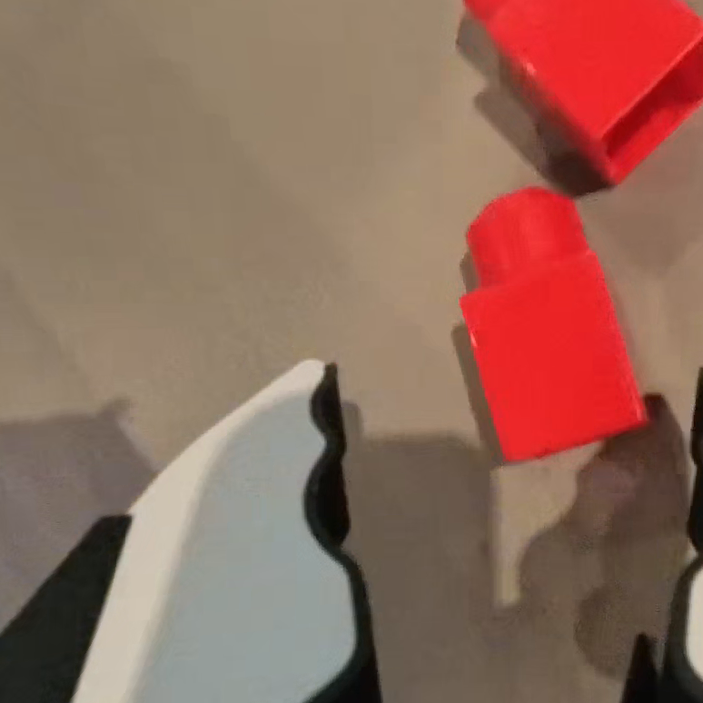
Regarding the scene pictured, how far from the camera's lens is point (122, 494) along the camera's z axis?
0.235 metres

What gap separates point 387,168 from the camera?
20.6cm

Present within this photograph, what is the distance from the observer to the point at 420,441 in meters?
0.193

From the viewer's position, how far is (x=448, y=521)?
0.615 ft

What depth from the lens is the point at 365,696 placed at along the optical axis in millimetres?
71

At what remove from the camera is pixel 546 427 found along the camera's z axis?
14.8 cm
